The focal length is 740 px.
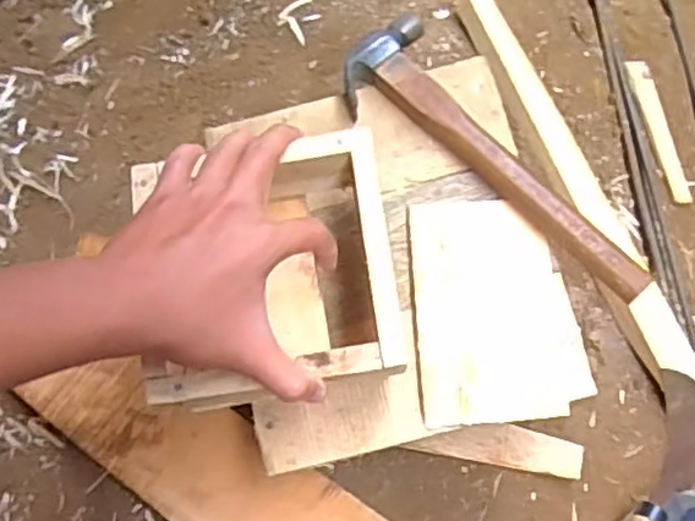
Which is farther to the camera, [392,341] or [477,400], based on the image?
[477,400]

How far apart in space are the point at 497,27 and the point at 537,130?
101mm

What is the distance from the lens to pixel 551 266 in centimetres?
51.4

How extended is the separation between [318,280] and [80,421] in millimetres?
274

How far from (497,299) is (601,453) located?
18.1 centimetres

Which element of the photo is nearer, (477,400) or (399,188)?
(477,400)

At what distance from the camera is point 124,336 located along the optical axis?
1.123ft

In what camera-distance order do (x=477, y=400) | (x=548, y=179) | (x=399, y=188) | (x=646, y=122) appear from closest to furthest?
(x=477, y=400), (x=399, y=188), (x=548, y=179), (x=646, y=122)

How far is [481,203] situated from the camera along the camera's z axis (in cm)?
53.2

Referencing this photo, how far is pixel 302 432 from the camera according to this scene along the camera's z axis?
0.508m

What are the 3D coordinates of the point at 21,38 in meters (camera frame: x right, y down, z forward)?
(-0.347, -0.237, 0.809)

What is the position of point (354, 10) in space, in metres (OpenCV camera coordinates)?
(0.007, -0.236, 0.701)

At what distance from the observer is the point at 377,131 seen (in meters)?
0.562

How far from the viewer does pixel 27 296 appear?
300 mm

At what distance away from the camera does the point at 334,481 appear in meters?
0.582

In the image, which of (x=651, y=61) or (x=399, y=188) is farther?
(x=651, y=61)

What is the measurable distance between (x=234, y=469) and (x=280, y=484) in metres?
0.041

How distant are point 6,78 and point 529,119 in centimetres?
54.3

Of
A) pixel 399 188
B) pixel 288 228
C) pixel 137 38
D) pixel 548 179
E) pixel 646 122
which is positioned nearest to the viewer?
pixel 288 228

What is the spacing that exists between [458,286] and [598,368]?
0.571 feet

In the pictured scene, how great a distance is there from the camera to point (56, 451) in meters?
0.657

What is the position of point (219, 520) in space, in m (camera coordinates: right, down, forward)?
(-0.099, 0.202, 0.583)

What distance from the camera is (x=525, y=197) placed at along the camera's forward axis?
0.511 meters
